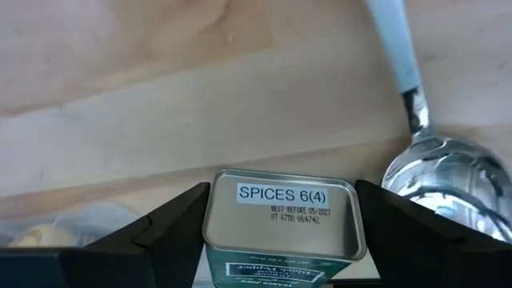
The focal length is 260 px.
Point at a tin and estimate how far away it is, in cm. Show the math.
Pixel: (283, 233)
Endpoints: (203, 228), (362, 228)
Apparent span = 362 - 203 = 159 px
True span: about 5.7 cm
Distance from the camera = focal length * true span / apparent span = 260 * 5.7 / 159 = 9.3 cm
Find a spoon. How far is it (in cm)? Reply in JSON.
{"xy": [446, 173], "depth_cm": 8.1}
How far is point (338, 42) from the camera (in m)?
0.060
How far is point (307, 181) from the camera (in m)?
0.100
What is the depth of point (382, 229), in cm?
8.3
